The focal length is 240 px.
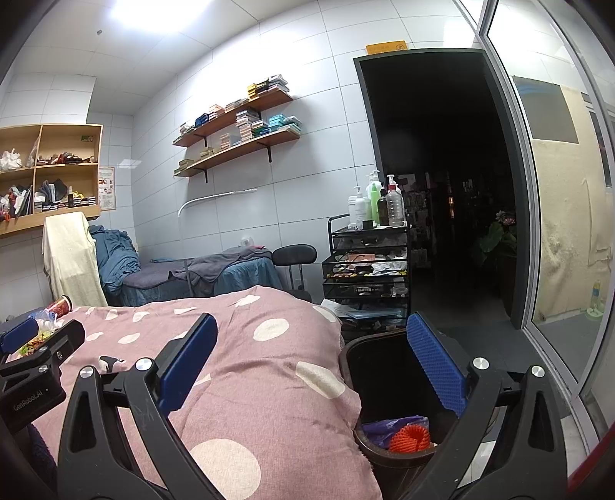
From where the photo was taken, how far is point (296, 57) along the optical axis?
1.409 m

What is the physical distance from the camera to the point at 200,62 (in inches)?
69.63

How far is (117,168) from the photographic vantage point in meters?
2.330

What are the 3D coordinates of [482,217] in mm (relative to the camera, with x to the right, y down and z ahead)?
(1857, -341, 2076)

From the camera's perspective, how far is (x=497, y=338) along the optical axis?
115.6 centimetres

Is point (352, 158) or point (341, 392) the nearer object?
point (341, 392)

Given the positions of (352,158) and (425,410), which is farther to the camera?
(352,158)

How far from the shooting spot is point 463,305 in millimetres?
1814

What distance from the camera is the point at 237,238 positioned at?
186.3 cm

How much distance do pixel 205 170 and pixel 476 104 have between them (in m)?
2.399

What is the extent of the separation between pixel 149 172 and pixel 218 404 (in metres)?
3.038

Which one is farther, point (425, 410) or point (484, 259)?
point (484, 259)

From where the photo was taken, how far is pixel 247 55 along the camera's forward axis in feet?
5.097

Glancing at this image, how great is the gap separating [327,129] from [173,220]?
1.818 meters

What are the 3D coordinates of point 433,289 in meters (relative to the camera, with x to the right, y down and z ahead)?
(1.360, 0.458, 2.374)

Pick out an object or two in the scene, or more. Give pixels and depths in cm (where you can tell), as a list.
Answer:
- black rolling cart (365, 277): 84.9 cm
- dark trash bin (388, 389): 46.0 cm
- glass sliding door (557, 231)

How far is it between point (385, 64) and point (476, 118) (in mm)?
896

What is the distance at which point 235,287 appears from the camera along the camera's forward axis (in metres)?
1.206
